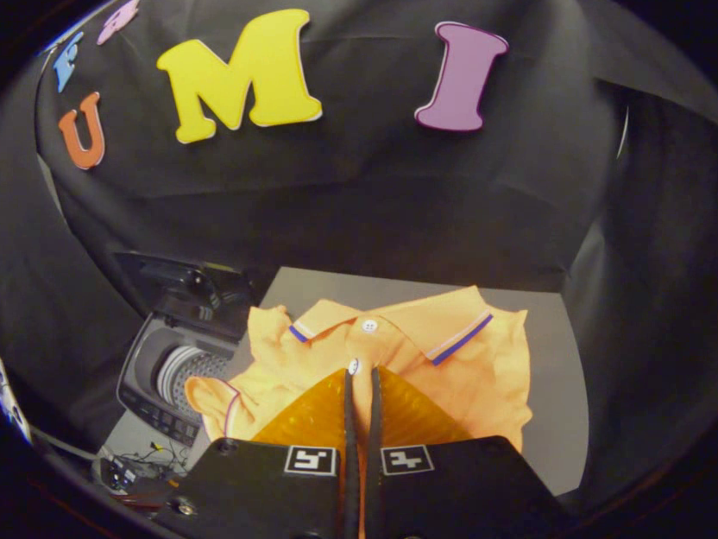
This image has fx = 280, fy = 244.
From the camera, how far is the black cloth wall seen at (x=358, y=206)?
The black cloth wall seen at (x=358, y=206) has a depth from the camera of 0.630 meters.
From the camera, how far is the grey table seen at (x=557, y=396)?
The grey table seen at (x=557, y=396) has a depth from the camera of 0.224 meters.
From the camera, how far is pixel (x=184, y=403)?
Pixel (x=184, y=403) has a depth from the camera of 0.473 meters.
